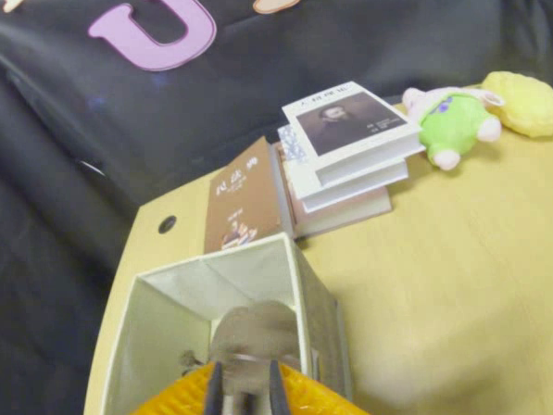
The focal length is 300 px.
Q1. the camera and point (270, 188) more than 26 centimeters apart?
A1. yes

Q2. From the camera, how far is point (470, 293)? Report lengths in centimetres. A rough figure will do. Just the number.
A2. 30

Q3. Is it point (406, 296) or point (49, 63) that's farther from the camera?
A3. point (49, 63)

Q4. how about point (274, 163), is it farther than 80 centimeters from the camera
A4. no

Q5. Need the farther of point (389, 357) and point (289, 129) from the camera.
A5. point (289, 129)

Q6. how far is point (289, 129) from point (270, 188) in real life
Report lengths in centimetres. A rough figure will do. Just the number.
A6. 19

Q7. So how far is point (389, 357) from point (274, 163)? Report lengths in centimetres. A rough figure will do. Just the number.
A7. 40

